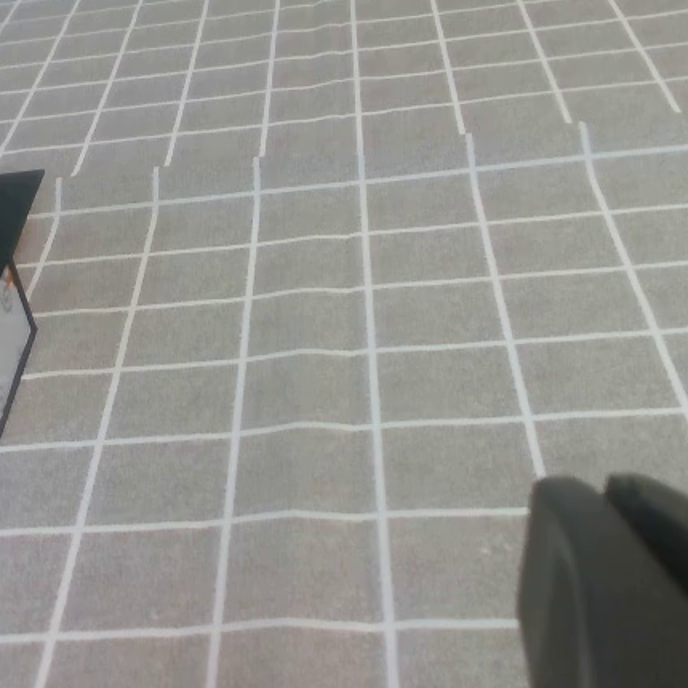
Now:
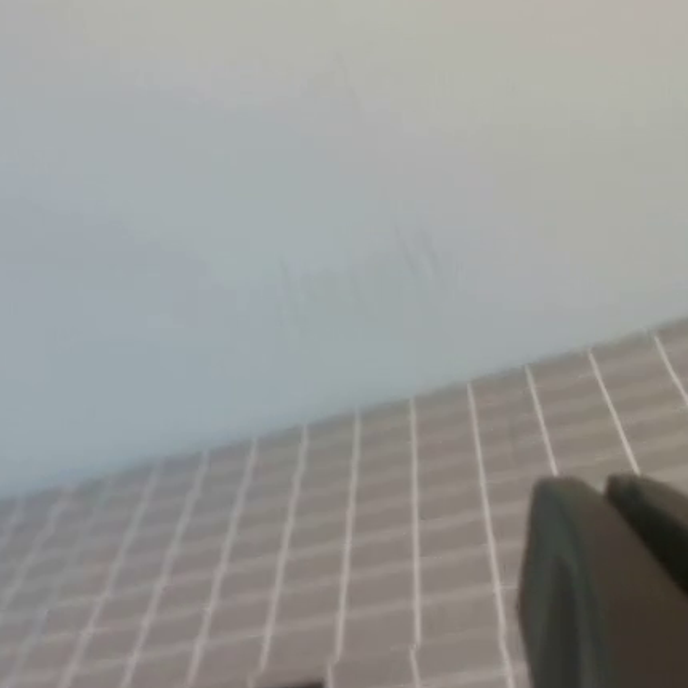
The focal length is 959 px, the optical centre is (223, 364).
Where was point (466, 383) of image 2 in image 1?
out of view
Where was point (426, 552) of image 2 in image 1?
[196, 92]
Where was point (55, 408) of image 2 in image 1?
out of view
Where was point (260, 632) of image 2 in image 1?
out of view
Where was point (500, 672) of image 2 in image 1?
[248, 194]
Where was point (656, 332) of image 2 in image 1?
out of view
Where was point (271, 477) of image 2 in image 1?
[37, 19]
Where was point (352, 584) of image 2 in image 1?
[106, 116]
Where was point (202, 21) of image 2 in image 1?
out of view
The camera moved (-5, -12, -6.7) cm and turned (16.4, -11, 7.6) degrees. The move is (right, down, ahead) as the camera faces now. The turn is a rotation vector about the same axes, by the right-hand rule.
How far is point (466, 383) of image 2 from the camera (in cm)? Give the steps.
Match in image 1: out of view, so can't triangulate
Estimated depth ≈ 80.9 cm
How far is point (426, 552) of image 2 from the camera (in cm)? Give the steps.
Match in image 1: (196, 92)
Lens distortion: small
With the camera's turn undone = (196, 92) rotated by (-16.4, 11, -7.6) degrees = (363, 366)
Parallax in y = 366 - 552 = -186 px
Pixels from centre = 366 - 364 = 2 px
Depth = (focal length × move down - pixels from centre × move ahead) / parallax = (959 × (-12) - 2 × (-6.7)) / (-186) = (-11508 - (-13.4)) / (-186) = -11494.6 / (-186) = 61.8 cm
